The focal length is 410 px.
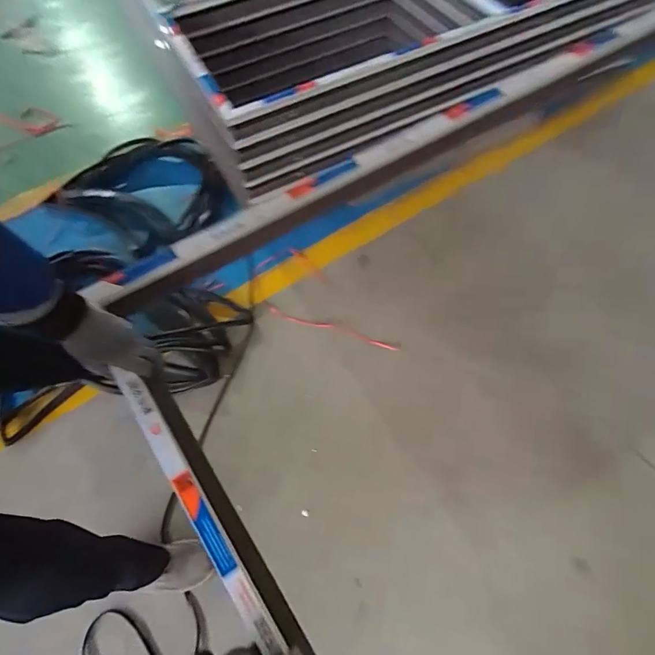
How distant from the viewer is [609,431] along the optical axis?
131.9 cm

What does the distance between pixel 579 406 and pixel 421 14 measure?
5.003ft

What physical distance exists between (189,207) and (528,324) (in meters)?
1.347

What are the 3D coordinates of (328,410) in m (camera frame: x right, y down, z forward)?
(0.003, 0.242, 1.186)

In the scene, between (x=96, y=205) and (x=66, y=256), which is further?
(x=96, y=205)

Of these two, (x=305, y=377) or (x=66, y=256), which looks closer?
(x=305, y=377)

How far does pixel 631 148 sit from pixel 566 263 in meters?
0.537

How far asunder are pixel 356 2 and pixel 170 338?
140.6 centimetres

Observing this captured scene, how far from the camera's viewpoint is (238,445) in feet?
3.640

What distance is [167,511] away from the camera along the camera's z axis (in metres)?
1.070

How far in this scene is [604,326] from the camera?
1.285m

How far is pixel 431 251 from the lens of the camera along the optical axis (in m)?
1.408

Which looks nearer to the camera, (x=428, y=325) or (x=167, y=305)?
(x=167, y=305)

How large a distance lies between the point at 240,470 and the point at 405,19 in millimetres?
1744

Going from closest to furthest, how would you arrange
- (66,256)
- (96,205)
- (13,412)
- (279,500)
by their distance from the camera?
(279,500) < (13,412) < (66,256) < (96,205)

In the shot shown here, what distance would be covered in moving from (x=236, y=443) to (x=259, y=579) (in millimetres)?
518

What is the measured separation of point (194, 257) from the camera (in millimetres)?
721

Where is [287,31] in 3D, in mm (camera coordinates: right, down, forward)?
(-149, -1113, 1538)

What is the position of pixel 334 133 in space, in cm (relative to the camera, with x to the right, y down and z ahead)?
(1.9, -56.4, 119.1)

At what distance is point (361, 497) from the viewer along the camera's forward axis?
1.091 m

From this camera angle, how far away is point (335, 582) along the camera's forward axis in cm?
99.7

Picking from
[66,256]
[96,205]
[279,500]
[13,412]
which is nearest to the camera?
[279,500]

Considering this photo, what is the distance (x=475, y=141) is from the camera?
60.97 inches
